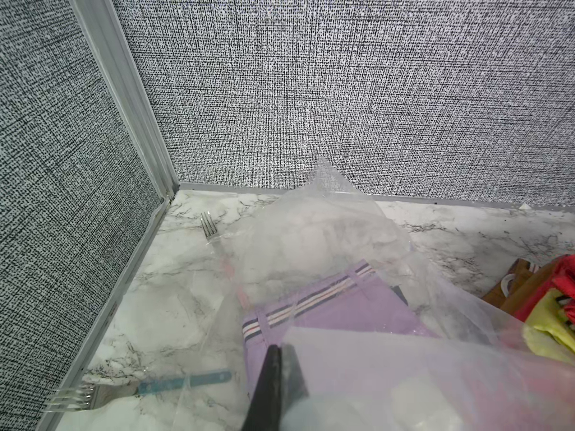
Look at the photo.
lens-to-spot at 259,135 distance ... 0.497 m
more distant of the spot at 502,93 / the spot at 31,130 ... the spot at 502,93
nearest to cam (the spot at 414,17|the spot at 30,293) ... the spot at 30,293
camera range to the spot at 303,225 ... 0.472 m
